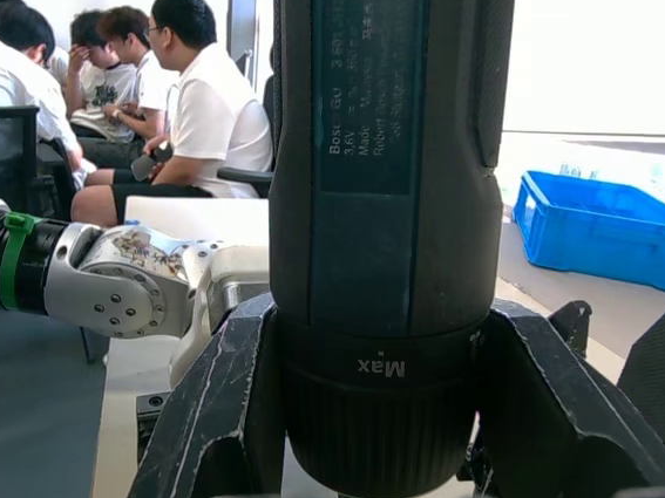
sensor-to-surface at [266, 315] distance (cm) = 8
the surface at [24, 62] distance from viewpoint (cm) = 147
true distance the surface at [24, 62] to the surface at [266, 315] (cm) = 180
